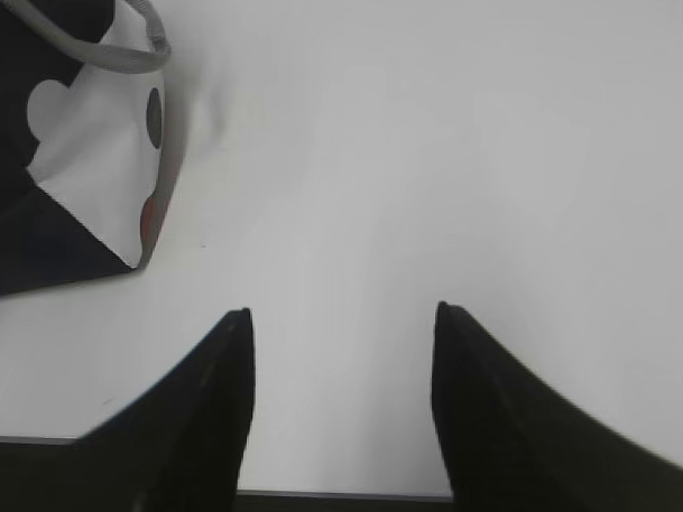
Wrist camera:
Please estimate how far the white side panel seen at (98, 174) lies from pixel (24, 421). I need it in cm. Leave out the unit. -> 16.6
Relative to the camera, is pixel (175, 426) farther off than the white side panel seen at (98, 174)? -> no
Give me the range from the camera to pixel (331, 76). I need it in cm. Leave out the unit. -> 51.1
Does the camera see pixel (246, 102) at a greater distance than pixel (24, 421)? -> yes
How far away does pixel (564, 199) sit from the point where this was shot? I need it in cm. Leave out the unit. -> 41.4
